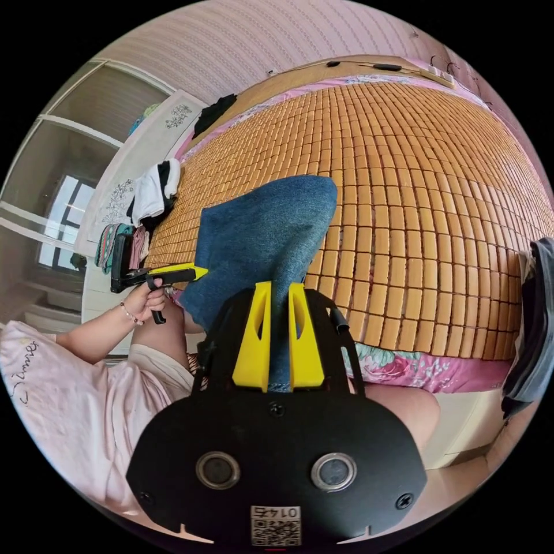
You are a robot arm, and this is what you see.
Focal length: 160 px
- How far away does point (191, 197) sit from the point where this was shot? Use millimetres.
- I'd estimate 561 mm.
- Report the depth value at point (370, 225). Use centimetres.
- About 20.7 cm.
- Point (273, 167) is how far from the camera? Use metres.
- About 0.346 m from the camera.
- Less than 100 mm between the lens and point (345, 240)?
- no
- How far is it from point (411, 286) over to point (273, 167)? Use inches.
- It's about 15.4 in.
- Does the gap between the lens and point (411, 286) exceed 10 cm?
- yes
